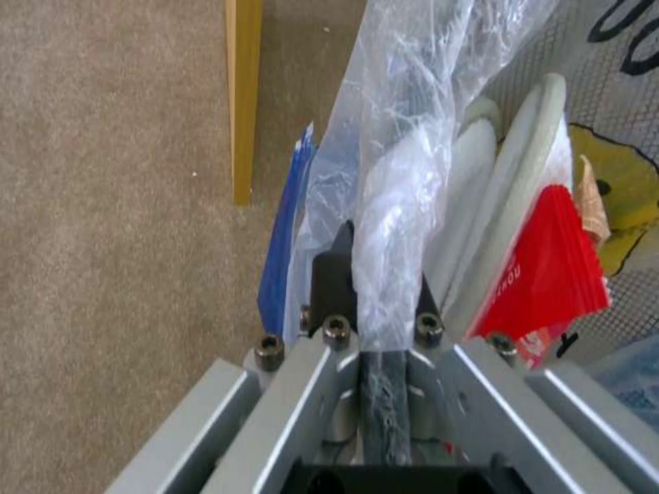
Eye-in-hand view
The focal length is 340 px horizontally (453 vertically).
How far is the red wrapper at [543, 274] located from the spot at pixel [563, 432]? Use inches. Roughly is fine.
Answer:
3 in
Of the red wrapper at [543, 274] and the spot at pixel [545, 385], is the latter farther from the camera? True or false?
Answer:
False
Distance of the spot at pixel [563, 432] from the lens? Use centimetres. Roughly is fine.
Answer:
7 cm
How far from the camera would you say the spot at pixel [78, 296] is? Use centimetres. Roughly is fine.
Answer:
42 cm
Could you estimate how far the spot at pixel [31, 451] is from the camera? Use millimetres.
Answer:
350 mm
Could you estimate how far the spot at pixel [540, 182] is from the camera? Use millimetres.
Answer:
143 mm
